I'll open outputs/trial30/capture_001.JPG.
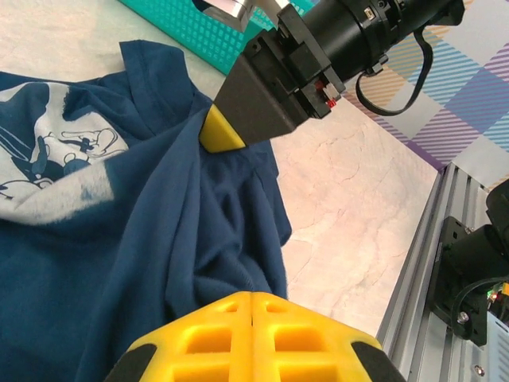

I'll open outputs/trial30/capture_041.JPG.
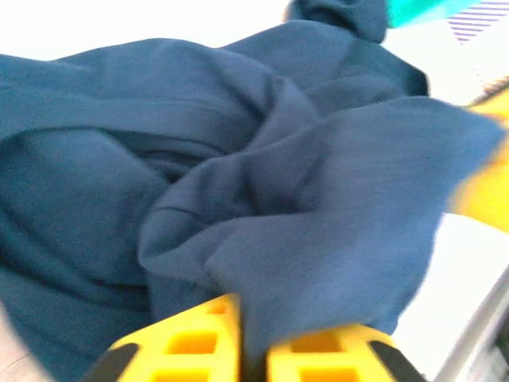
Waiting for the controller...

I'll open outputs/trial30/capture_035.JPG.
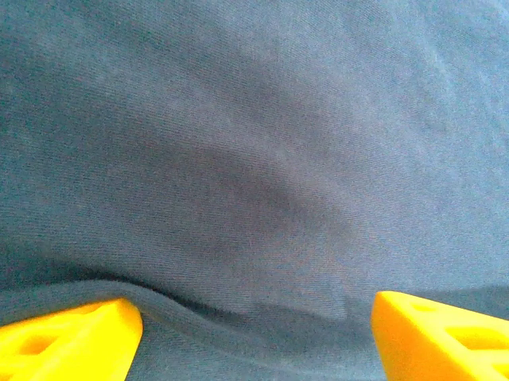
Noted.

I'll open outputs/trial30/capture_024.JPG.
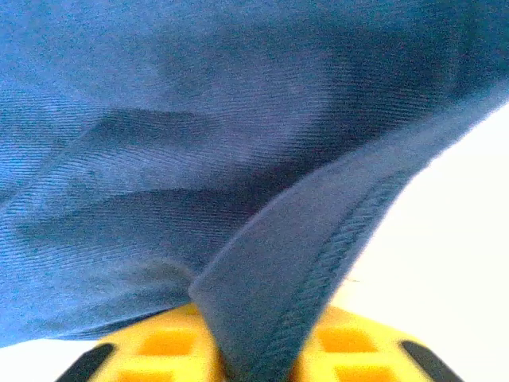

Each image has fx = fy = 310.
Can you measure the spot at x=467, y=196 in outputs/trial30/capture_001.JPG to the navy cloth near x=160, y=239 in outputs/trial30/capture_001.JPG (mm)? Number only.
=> 599
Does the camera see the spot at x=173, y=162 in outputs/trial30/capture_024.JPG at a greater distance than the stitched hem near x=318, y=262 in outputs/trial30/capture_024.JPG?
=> yes
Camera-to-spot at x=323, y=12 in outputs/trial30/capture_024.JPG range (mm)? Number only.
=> 78
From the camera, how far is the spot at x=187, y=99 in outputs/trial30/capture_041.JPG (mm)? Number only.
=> 168
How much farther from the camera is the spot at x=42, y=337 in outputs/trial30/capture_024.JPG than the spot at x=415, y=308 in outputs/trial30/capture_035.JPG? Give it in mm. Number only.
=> 26
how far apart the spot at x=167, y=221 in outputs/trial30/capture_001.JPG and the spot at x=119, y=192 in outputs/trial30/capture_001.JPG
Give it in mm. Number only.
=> 69
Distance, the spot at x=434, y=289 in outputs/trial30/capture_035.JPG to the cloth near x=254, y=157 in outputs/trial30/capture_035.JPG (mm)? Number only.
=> 110
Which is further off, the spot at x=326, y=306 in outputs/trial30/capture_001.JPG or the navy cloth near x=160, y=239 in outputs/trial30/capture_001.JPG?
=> spot at x=326, y=306 in outputs/trial30/capture_001.JPG
